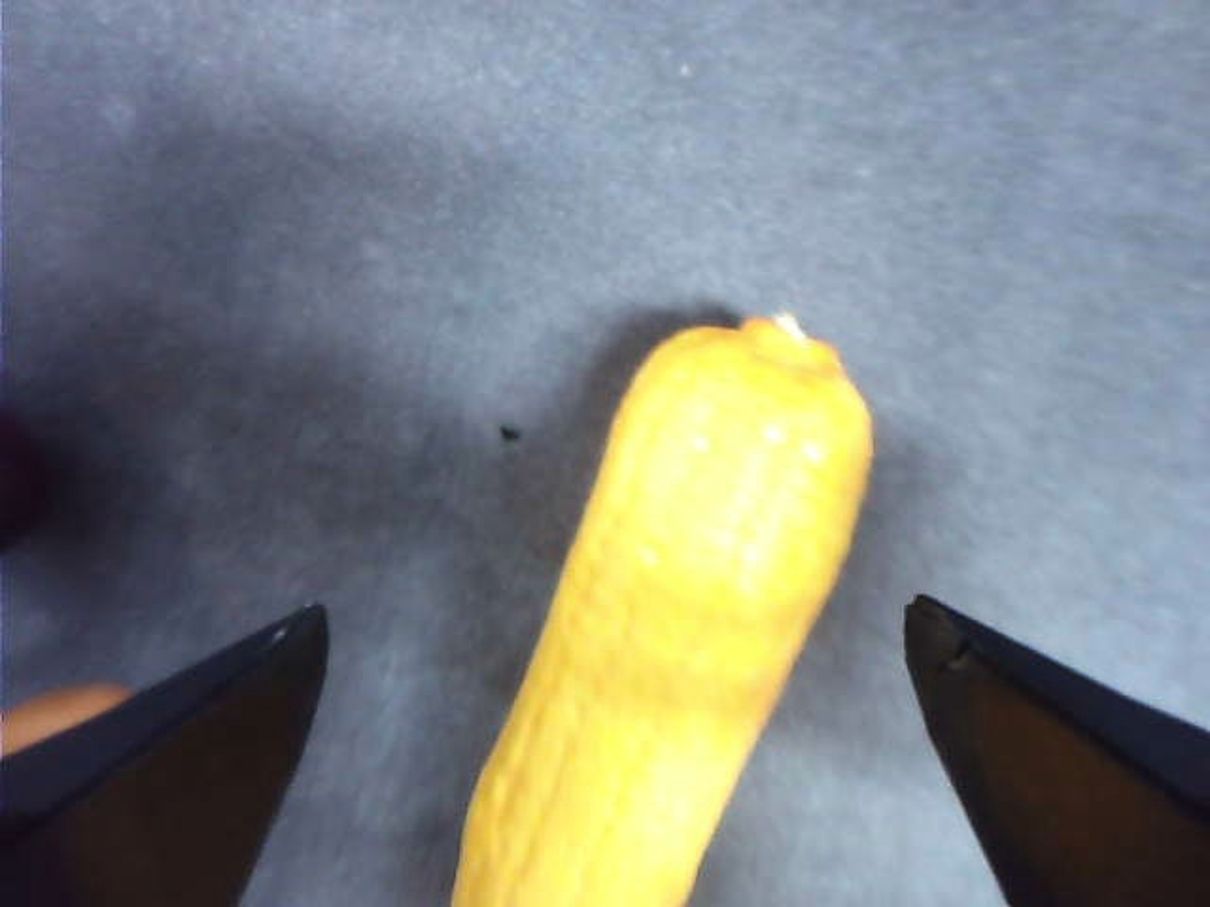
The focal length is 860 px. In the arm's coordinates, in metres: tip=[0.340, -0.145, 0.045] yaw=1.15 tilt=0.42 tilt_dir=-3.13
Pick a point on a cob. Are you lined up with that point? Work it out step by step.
Cob: at (683, 605)
Going straight down, the gripper lands at: (618, 629)
Offset right in the picture ≈ 0.011 m
Offset up in the picture ≈ 0.005 m
Picture right, in the arm's axes = (cos(yaw), sin(yaw)) = (cos(1.15), sin(1.15)) = (0.408, 0.913)
Picture up, in the arm's axes = (-sin(yaw), cos(yaw)) = (-0.913, 0.408)
Move = offset right * picture right + offset up * picture up = 0.011 * (0.408, 0.913) + 0.005 * (-0.913, 0.408) = (0.000, 0.012) m
Target = tip + move = (0.340, -0.145) + (0.000, 0.012) = (0.340, -0.133) m
Distance to move = sqrt(0.000^2 + 0.012^2) = 0.012 m
Lined up (within 0.02 m)? 0.012 < 0.02, so yes
